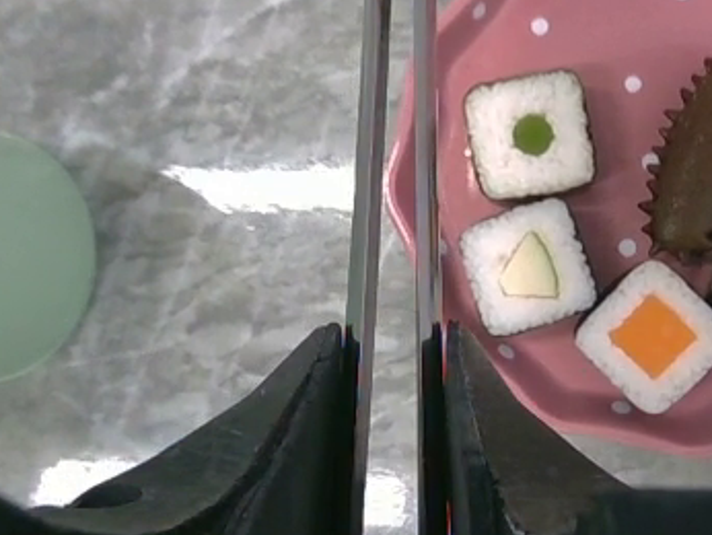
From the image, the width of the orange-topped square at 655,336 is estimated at 2.1cm.
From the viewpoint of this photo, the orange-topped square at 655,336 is 26.7cm away.
